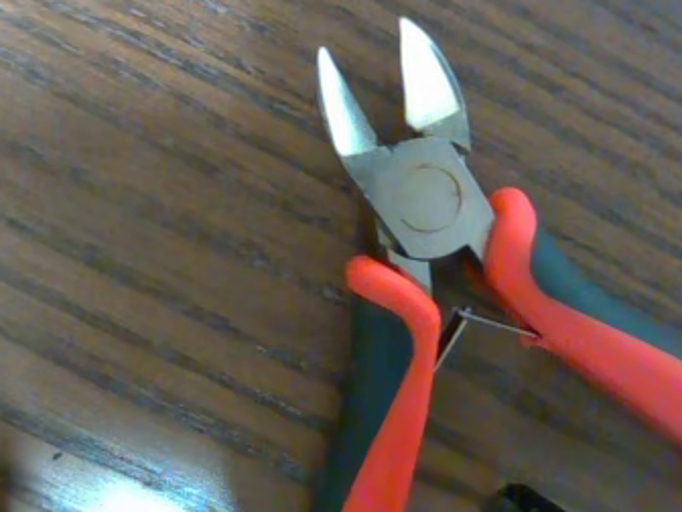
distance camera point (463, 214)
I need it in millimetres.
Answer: Depth: 89 mm.
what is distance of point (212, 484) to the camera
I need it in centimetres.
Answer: Its depth is about 9.5 cm.
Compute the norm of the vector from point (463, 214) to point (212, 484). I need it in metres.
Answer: It's about 0.052 m.
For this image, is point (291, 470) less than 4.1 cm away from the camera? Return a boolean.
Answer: False
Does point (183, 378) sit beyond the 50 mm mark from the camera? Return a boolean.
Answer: True
